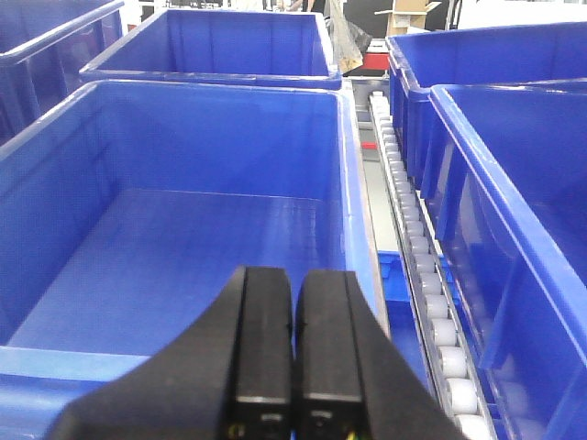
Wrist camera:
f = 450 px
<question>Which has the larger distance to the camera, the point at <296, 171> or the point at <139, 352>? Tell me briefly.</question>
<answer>The point at <296, 171>, by depth.</answer>
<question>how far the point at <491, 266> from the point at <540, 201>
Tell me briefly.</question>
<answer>I'd say 12.6 in.</answer>
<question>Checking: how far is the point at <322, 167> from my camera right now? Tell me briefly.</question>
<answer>It's about 23.8 in away.</answer>
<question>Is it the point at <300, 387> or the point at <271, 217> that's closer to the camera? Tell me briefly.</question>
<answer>The point at <300, 387> is nearer the lens.</answer>
